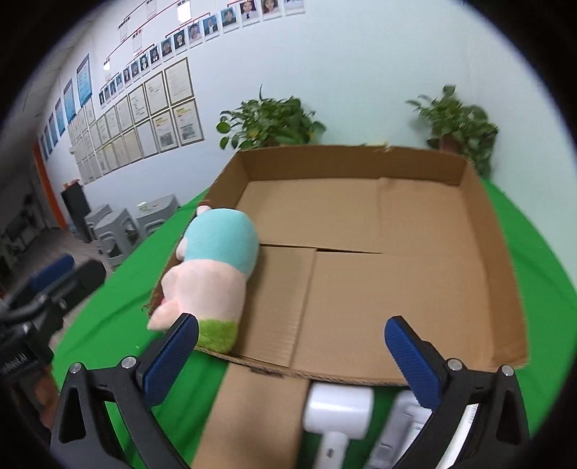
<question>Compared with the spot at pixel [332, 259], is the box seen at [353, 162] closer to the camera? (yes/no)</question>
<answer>No</answer>
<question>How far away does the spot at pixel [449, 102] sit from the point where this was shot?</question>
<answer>It's about 63.8 centimeters away.</answer>
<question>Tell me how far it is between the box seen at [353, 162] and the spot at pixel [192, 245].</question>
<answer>Straight line: 30.5 centimeters.</answer>
